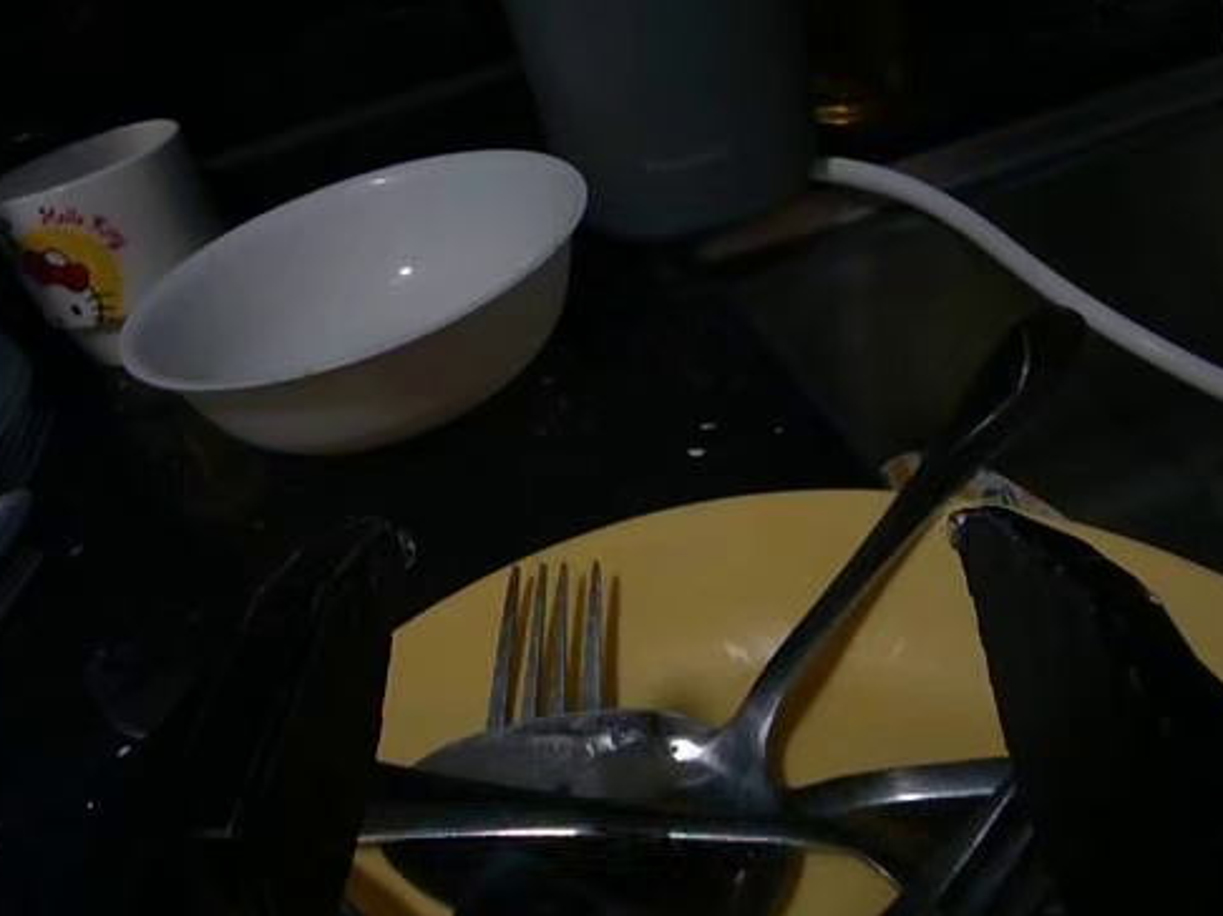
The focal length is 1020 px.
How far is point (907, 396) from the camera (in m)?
0.413
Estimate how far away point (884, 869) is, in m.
0.148
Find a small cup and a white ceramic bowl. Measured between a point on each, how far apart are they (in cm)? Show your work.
Small cup: at (94, 217), depth ≈ 37.5 cm
White ceramic bowl: at (351, 318), depth ≈ 36.1 cm
Gap in the image plane ≈ 10.7 cm
Depth gap = 37.5 - 36.1 = 1.4 cm
Total distance = √(gap in the image plane² + depth gap²) = √(10.7² + 1.4²) = 10.8 cm
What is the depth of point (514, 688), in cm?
19.5
